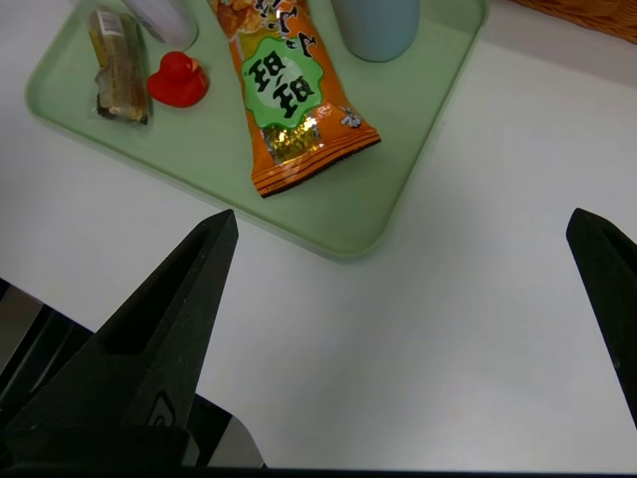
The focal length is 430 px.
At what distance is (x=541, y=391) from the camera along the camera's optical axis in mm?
290

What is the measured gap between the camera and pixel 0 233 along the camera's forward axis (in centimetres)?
43.0

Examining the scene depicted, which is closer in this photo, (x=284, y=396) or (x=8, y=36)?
(x=284, y=396)

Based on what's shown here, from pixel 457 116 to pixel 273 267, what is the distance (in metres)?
0.20

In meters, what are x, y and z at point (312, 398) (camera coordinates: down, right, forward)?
(0.121, -0.004, 0.328)

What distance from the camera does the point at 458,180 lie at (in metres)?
0.34

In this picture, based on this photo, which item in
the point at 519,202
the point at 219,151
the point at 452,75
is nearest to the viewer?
the point at 519,202

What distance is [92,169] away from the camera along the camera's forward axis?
1.386 feet

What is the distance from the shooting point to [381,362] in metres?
0.32

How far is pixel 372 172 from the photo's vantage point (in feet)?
1.17

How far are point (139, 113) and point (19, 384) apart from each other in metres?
0.35

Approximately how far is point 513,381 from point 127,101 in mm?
390

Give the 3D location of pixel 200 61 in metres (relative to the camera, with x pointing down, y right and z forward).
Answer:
(-0.168, -0.110, 0.421)

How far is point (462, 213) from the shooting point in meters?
0.33

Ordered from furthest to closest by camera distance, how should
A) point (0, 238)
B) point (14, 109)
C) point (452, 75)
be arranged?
point (14, 109)
point (0, 238)
point (452, 75)

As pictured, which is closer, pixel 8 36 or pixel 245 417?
pixel 245 417

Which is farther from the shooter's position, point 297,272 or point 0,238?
point 0,238

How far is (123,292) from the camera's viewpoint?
1.264ft

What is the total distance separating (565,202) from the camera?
0.32 m

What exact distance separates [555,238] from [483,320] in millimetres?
84

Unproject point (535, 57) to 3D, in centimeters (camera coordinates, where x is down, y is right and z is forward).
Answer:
(-15.5, 18.5, 34.8)

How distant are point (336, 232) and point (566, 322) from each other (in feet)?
0.61

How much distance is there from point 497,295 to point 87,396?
0.30m
